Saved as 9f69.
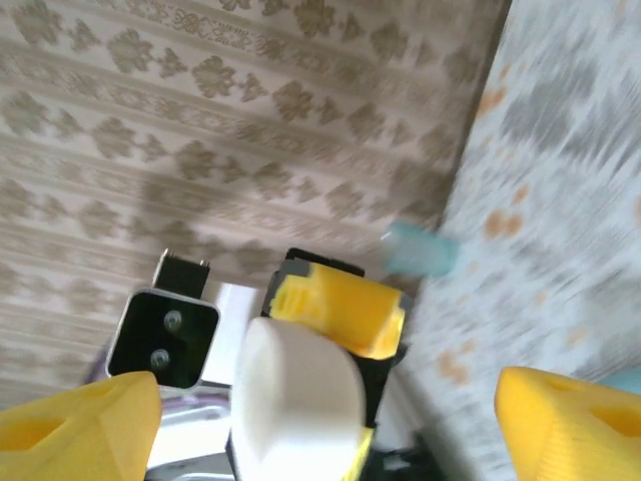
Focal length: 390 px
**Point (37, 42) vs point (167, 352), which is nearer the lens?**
point (167, 352)

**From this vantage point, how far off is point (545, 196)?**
43.0 centimeters

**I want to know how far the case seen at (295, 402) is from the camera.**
8.8 centimeters

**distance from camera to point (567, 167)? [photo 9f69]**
40.8 centimeters

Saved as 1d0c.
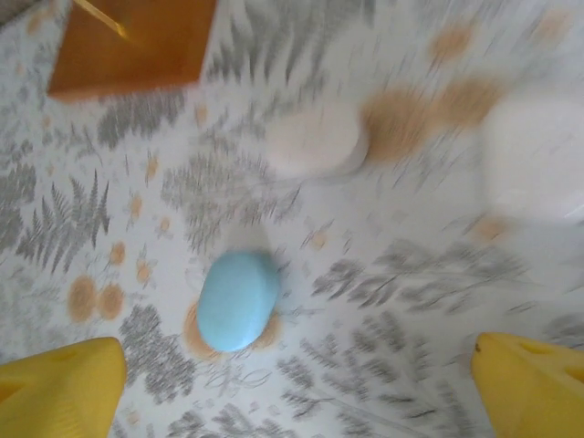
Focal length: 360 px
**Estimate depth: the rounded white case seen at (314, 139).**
19.7 centimeters

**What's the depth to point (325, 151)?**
19.3 centimeters

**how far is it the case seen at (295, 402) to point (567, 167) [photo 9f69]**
42.9 centimeters

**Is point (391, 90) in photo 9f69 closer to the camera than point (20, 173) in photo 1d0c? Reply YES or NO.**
NO

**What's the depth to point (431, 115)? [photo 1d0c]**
19.5 centimeters

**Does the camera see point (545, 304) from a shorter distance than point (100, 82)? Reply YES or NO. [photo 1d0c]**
YES

